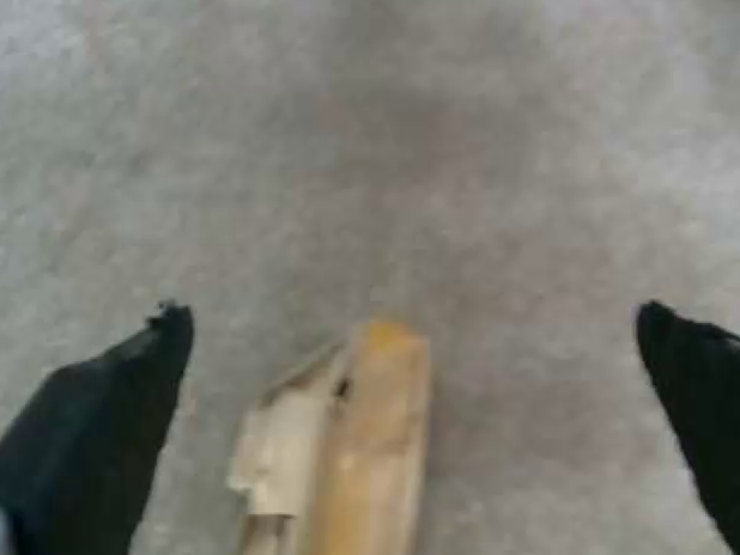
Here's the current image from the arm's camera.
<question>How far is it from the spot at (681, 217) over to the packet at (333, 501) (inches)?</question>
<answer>11.9</answer>
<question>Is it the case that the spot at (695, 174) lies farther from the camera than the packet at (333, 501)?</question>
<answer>yes</answer>
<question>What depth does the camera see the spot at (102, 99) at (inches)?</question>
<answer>14.2</answer>
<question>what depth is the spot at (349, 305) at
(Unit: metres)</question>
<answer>0.326</answer>
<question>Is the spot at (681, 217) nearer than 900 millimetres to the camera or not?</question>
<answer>yes</answer>
